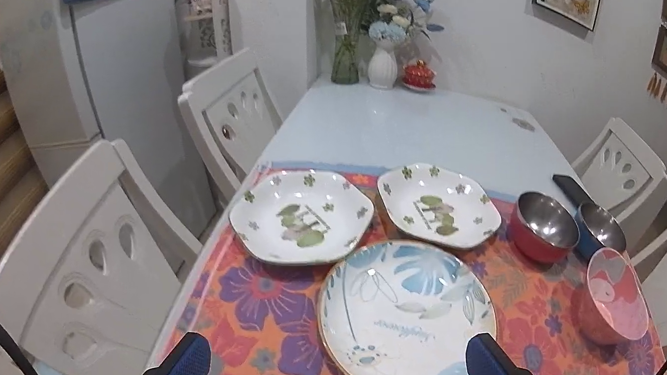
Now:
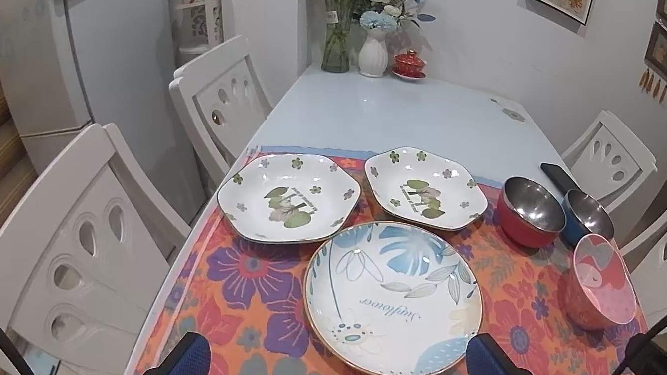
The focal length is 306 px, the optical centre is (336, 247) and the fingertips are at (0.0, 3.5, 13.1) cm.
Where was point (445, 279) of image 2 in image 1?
[459, 299]
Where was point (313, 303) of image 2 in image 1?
[327, 325]
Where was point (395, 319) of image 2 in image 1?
[409, 340]
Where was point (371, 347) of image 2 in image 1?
[386, 369]
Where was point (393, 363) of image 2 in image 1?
out of view
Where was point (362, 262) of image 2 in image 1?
[376, 282]
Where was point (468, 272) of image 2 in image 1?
[482, 291]
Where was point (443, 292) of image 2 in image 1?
[458, 312]
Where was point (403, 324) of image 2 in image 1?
[417, 345]
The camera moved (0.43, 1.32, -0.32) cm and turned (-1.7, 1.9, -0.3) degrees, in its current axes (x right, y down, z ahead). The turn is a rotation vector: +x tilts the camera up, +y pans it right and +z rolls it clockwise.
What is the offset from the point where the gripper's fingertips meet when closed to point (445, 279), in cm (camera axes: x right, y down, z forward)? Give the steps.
In image 1: (459, 299)
Lens distortion: too large to triangulate
Depth ≈ 35.6 cm
Right of the camera ≈ 13.3 cm
Down from the camera ≈ 3.9 cm
From the fingertips = (right, down, depth) - fingertips = (13.3, 3.9, 35.6) - (0.0, 3.5, 13.1) = (13.3, 0.4, 22.5) cm
Between the fingers? no
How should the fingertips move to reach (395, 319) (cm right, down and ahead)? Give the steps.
In image 1: (409, 340)
Lens distortion: too large to triangulate
Depth ≈ 32.1 cm
Right of the camera ≈ 6.4 cm
Down from the camera ≈ 7.8 cm
From the fingertips = (right, down, depth) - fingertips = (6.4, 7.8, 32.1) - (0.0, 3.5, 13.1) = (6.4, 4.3, 19.0) cm
Between the fingers? no
